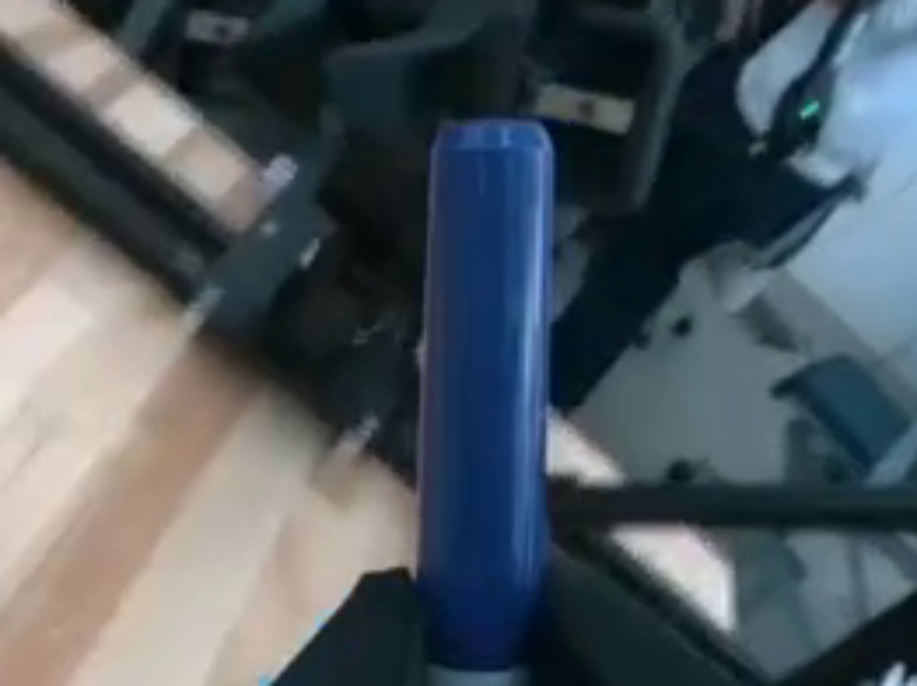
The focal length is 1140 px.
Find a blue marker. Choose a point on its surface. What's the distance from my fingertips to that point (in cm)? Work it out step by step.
Where the fingertips would meet: pixel (483, 629), depth ~ 11.0 cm
Blue marker: pixel (484, 414), depth ~ 9.5 cm
Forward = object depth - fingertip depth = 9.5 - 11.0 = -1.5 cm
Right of the fingertips ~ -0.1 cm
Down from the fingertips ~ -2.0 cm
Distance = sqrt(forward**2 + right**2 + down**2) = sqrt((-1.5)**2 + (-0.1)**2 + (-2.0)**2) = 2.5 cm
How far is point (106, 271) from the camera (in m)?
0.586
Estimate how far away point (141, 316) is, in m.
0.579
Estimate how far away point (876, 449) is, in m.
2.353
